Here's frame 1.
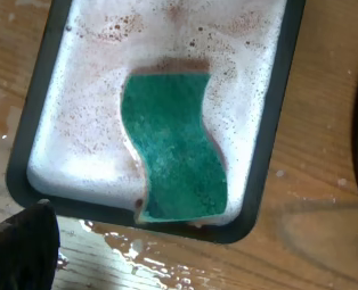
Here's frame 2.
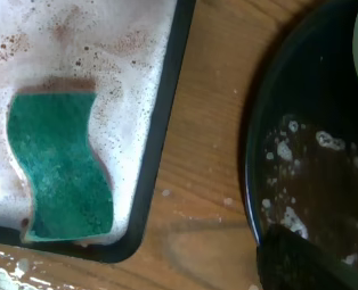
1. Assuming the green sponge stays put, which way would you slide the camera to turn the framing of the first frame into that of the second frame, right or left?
right
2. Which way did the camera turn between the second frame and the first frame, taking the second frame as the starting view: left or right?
left
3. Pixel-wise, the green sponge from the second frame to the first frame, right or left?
right
